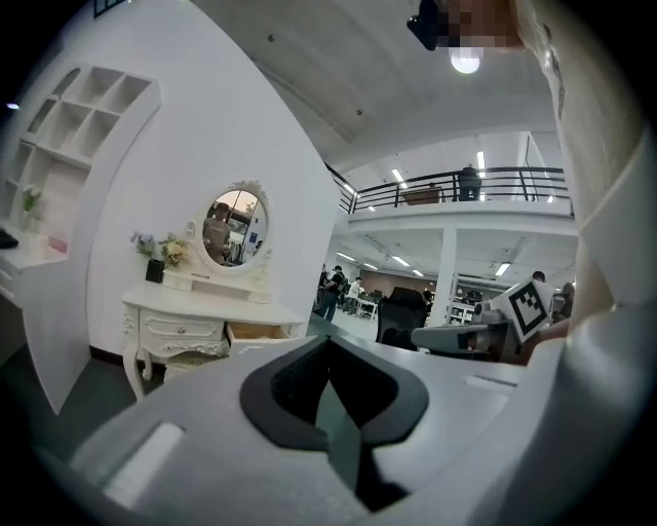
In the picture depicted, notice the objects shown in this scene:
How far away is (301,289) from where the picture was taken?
60.78 inches

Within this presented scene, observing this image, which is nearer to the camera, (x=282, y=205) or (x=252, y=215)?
(x=252, y=215)

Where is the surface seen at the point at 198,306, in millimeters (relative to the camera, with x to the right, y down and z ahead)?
(-669, 241, 647)

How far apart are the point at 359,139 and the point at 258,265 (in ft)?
17.23

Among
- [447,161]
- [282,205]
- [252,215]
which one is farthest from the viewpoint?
[447,161]

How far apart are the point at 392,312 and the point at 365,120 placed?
5.13m

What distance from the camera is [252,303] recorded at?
102.3cm

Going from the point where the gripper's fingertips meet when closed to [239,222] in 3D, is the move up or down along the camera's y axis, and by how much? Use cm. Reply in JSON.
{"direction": "up", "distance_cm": 34.7}

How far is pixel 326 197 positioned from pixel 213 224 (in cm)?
116.9

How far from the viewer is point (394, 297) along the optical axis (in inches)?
62.08

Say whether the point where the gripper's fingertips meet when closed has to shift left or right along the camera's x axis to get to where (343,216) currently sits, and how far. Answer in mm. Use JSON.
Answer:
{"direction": "right", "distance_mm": 431}

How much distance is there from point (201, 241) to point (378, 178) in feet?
18.72

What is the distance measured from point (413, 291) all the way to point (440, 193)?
297.1 centimetres

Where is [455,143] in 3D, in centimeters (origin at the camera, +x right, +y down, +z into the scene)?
(356.7, -328.7, 299.5)

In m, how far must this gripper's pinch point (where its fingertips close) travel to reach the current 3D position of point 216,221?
1.24

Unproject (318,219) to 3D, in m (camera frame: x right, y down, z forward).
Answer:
(-0.102, -0.433, 1.614)

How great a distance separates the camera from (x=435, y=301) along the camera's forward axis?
2.39m

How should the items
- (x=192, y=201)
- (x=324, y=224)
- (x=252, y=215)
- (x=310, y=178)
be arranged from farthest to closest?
1. (x=324, y=224)
2. (x=310, y=178)
3. (x=252, y=215)
4. (x=192, y=201)

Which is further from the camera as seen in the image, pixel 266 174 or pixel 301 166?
pixel 301 166

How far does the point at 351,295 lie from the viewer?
6.09 m

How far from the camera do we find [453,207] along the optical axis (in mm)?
2442

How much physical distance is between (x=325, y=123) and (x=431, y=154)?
11.392ft

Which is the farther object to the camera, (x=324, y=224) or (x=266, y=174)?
(x=324, y=224)

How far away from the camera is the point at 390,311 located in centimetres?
153.9

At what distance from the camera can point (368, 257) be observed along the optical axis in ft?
19.79

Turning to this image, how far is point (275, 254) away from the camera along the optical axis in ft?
4.27

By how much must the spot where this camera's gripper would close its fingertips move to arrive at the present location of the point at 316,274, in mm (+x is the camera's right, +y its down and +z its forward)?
(-135, 108, 1570)
